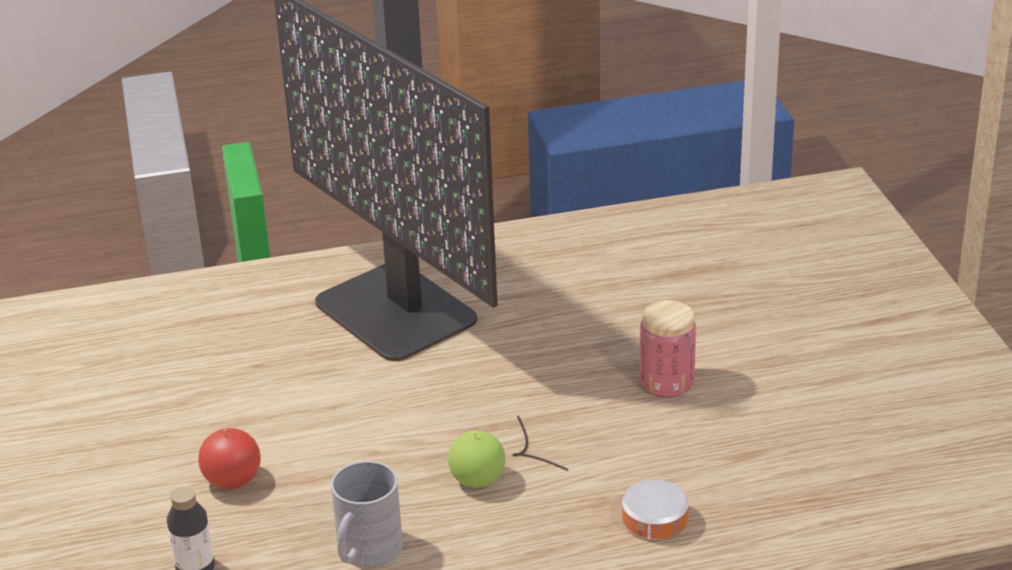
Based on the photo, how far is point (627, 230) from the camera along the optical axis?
289.3 centimetres

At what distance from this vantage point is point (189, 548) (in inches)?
87.26

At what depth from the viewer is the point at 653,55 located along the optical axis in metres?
5.145

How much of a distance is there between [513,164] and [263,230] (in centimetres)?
135.3

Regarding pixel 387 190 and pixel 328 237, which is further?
pixel 328 237

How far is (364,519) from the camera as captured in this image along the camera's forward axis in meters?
2.210

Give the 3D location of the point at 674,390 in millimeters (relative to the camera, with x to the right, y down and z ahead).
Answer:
(236, 148, 2512)

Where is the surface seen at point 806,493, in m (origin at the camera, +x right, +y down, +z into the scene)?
(0.393, 0.272, 2.343)

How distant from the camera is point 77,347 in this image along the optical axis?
2.673 m

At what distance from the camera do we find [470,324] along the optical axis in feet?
8.777

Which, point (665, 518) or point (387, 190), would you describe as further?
point (387, 190)

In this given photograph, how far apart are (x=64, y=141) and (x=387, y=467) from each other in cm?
285.3

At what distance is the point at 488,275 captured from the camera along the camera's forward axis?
2455 millimetres

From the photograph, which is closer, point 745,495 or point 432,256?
point 745,495

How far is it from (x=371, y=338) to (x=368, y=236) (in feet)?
5.746

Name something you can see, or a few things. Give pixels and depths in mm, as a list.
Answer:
- mug (367, 514): 2205 mm
- can (655, 509): 2274 mm

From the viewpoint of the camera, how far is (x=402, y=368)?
2.602 metres

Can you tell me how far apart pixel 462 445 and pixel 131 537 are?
443 mm
